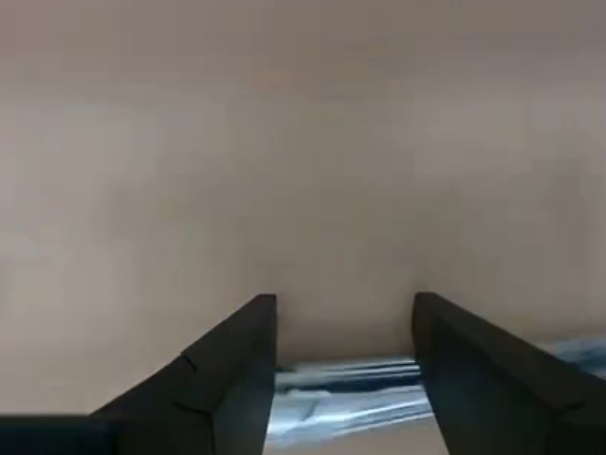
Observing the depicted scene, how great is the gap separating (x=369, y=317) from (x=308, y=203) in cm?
2.8

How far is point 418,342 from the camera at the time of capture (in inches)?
4.01

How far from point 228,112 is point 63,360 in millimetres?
69

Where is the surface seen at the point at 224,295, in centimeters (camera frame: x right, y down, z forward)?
(-1.7, 1.5, 10.4)

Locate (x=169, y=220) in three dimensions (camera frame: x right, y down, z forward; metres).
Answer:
(-0.028, -0.002, 0.101)

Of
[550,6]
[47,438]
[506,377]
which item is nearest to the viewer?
[47,438]

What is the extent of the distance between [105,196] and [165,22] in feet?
0.123

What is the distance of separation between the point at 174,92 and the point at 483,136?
0.062 meters

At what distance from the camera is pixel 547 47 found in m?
0.090

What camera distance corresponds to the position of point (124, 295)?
105 millimetres

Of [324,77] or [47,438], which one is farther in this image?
[324,77]

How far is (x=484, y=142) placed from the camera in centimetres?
9.5

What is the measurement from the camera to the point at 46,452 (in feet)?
0.111

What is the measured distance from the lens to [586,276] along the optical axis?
0.099 metres

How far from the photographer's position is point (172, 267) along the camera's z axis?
10.3cm

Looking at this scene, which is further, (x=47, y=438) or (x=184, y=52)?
(x=184, y=52)

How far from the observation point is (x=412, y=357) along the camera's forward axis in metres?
0.105

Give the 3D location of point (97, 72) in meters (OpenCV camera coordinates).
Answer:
(-0.041, -0.031, 0.095)

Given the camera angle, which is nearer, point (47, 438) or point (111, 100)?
point (47, 438)

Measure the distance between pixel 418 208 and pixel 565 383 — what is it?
0.143 feet

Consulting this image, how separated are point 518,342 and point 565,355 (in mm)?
33

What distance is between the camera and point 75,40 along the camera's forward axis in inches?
3.71

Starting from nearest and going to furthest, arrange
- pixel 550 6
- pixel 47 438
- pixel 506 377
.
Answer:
pixel 47 438 → pixel 506 377 → pixel 550 6
